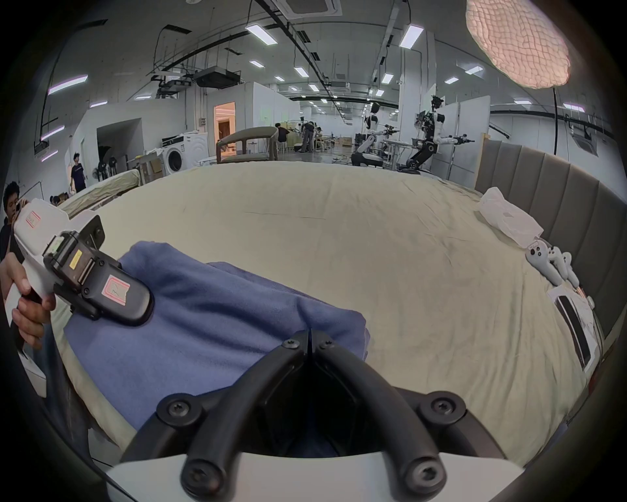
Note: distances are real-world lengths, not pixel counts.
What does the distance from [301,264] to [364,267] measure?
2.90 inches

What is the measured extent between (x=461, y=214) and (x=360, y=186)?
0.312m

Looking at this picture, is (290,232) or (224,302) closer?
(224,302)

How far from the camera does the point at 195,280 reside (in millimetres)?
148

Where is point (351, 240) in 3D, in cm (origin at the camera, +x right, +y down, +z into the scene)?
(5.3, -1.6, 26.2)

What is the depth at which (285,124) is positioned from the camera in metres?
5.863

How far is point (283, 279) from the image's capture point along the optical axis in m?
0.190

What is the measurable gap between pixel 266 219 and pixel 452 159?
12.130ft

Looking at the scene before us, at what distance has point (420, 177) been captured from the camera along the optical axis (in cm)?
84.0

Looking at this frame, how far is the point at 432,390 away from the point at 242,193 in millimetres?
494

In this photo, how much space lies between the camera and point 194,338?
0.123 meters

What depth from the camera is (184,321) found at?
0.427 feet

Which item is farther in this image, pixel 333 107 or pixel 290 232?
pixel 333 107

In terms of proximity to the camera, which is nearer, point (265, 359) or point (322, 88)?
point (265, 359)

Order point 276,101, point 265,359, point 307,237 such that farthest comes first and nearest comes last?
point 276,101 → point 307,237 → point 265,359

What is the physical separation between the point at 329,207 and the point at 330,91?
8355mm

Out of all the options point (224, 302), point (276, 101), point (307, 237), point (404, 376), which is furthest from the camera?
point (276, 101)

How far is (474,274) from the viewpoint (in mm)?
203

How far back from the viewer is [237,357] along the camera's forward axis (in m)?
0.117

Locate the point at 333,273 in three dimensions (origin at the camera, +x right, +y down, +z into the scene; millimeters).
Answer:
(21, 24, 202)

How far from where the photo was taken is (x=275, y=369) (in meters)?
0.067

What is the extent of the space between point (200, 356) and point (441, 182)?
3.609 feet

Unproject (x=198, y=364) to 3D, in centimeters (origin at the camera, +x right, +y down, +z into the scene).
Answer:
(-8.7, 8.5, 10.5)
